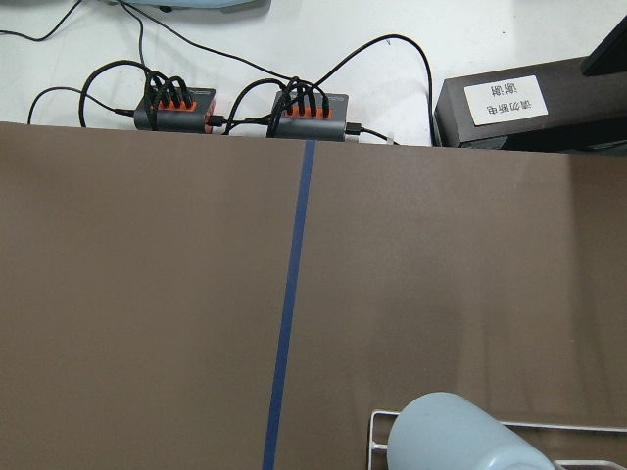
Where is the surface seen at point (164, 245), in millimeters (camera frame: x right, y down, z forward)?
(-148, 12, 445)

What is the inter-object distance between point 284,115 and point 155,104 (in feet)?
0.495

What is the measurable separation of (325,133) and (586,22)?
38.3 centimetres

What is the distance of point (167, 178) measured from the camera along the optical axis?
0.465 m

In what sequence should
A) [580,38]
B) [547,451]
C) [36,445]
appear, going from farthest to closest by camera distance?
[580,38], [36,445], [547,451]

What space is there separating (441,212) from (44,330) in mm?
394

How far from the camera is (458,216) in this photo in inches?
16.90

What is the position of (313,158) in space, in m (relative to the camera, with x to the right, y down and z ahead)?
(-0.001, -0.076, 0.459)

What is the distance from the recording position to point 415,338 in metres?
0.401

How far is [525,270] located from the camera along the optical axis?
410mm

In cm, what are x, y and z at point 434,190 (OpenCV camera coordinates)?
(11.6, -4.2, 43.9)

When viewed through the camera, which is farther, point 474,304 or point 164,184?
point 164,184

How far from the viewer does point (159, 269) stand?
43.8 cm

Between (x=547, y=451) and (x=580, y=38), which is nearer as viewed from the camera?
(x=547, y=451)

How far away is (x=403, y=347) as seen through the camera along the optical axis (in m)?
0.400

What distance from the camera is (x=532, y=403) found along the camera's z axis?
0.379 metres

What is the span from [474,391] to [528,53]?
446 mm

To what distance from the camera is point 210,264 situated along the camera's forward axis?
0.436 m

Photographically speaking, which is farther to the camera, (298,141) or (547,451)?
(298,141)

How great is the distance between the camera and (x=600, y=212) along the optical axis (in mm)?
420

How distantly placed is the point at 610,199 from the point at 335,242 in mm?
261

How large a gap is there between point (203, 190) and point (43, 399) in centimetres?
24.2

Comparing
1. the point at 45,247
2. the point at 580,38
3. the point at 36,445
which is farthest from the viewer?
the point at 580,38
